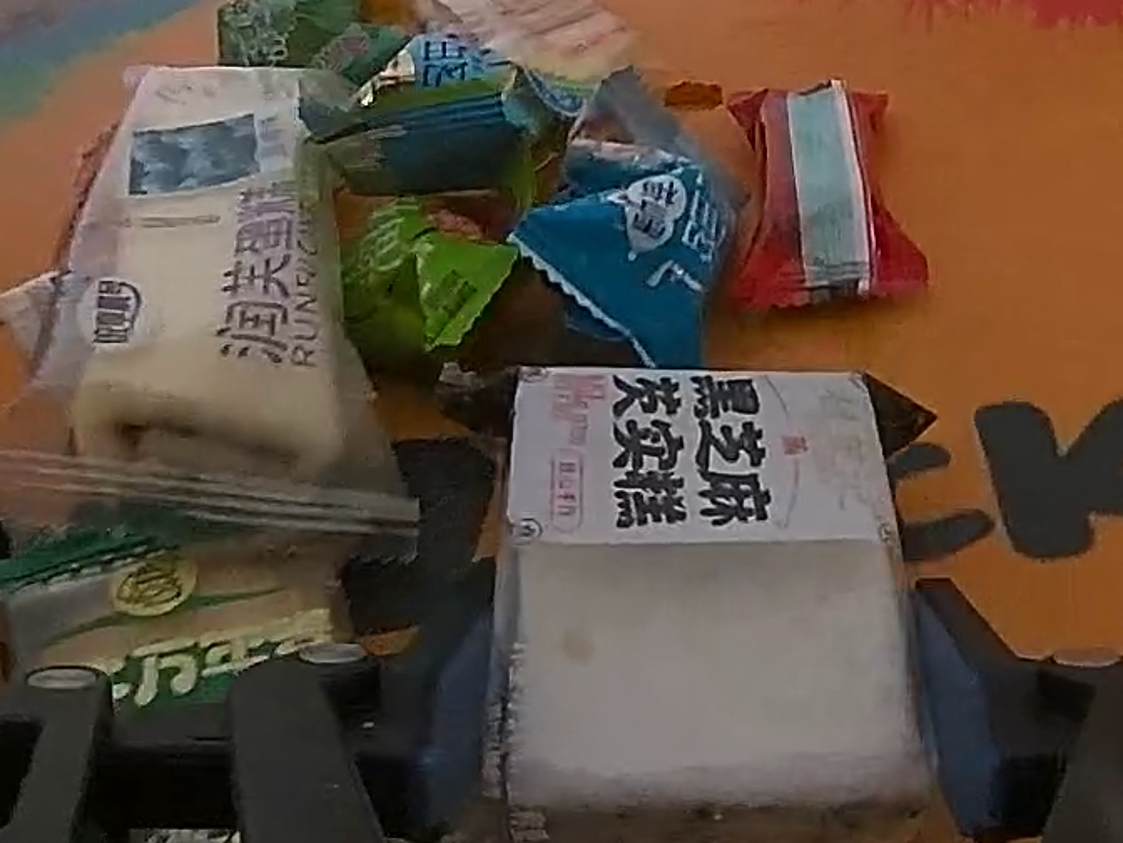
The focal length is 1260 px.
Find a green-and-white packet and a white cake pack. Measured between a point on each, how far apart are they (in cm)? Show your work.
Green-and-white packet: pixel (182, 618), depth ≈ 15.7 cm
White cake pack: pixel (709, 602), depth ≈ 12.8 cm
Difference across the image ≈ 7.3 cm
Depth difference = 15.7 - 12.8 = 2.9 cm
Straight-line distance = √(difference across the image² + depth difference²) = √(7.3² + 2.9²) = 7.9 cm
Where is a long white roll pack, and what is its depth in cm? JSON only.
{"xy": [221, 270], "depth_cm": 18.3}
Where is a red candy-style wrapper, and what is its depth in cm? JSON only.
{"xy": [826, 194], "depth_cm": 22.7}
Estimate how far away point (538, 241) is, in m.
0.197
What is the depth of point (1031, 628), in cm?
17.2
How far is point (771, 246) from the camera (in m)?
0.229
